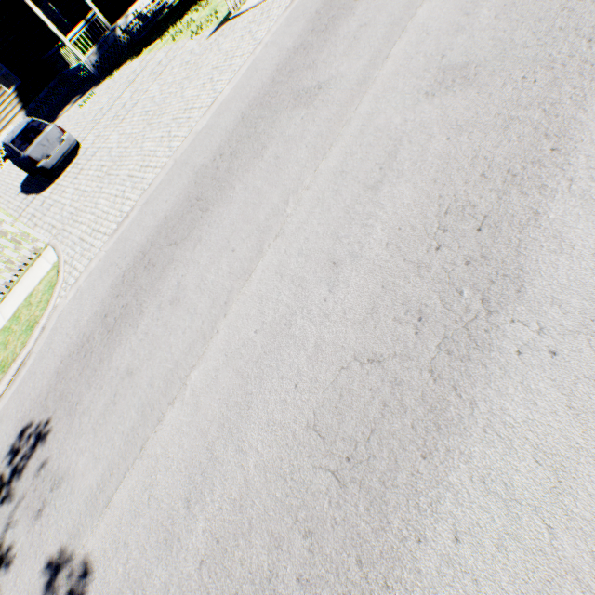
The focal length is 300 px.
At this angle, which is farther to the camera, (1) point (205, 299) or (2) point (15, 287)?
(2) point (15, 287)

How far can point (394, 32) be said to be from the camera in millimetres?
5551

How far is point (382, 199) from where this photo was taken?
388 centimetres

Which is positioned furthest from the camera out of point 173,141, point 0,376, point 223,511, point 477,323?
point 173,141

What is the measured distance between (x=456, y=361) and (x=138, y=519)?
3.86m

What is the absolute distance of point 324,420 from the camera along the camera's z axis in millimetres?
2953

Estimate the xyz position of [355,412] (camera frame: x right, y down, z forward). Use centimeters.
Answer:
(56, 110, 286)

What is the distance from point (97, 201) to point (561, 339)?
1039cm

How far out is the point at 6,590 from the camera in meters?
3.78

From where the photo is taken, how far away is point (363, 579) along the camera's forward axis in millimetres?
2291

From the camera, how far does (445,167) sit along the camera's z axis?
366cm

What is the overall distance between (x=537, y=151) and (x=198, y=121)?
7.56 metres

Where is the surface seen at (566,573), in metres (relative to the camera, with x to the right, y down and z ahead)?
(1.70, 1.74, 1.88)

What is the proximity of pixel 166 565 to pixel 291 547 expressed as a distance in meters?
1.43

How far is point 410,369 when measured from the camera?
2814 millimetres

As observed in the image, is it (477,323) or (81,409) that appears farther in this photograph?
(81,409)

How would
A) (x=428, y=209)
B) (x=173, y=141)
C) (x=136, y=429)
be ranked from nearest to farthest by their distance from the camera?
(x=428, y=209) < (x=136, y=429) < (x=173, y=141)

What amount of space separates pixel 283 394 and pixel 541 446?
7.34ft

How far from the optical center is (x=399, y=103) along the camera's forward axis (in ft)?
15.0

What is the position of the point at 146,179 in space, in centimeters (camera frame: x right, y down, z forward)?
(-387, -301, 761)

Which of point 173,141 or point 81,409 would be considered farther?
point 173,141

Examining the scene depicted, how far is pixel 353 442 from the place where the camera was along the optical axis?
2752 millimetres

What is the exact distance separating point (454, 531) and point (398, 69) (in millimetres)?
6242
